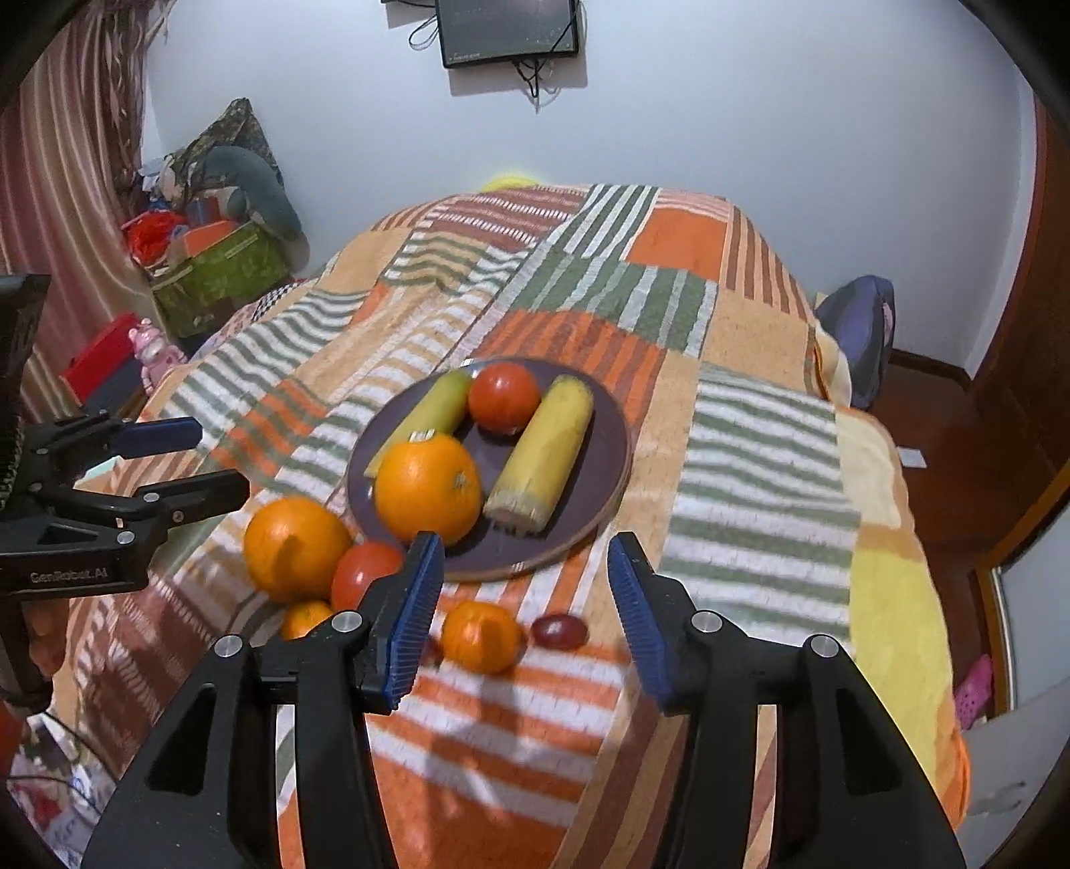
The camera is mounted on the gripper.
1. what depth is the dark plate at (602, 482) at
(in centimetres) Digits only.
23.8
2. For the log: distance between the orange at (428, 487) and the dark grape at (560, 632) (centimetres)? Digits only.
9.8
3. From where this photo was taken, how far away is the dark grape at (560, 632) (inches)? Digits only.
7.1
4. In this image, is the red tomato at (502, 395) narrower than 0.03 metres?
no
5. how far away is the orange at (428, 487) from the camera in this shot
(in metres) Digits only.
0.207
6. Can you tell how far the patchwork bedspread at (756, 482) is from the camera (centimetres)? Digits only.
23.5
